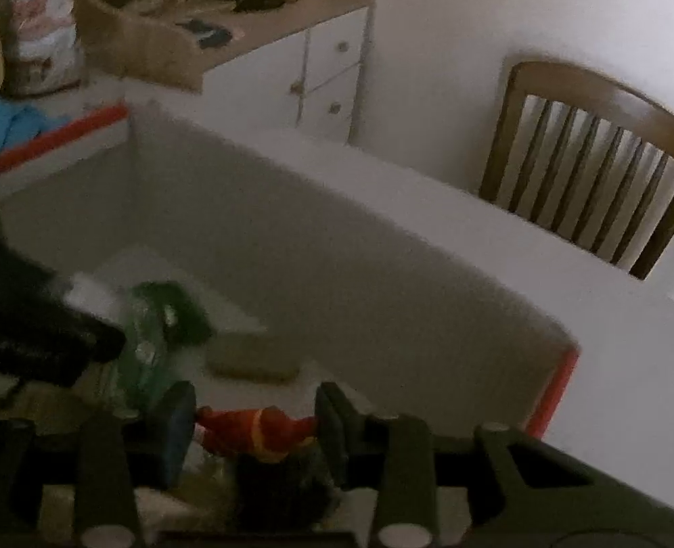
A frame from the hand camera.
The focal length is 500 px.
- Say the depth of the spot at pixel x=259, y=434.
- 135 mm
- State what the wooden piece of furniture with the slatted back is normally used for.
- It is a chair, normally used for sitting on.
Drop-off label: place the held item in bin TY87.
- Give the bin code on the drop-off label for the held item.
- The bin code is TY87.
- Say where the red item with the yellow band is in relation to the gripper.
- It is between the two fingers of the gripper.
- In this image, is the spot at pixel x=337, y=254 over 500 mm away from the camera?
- No
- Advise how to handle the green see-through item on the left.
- Grip it gently to avoid crushing it.
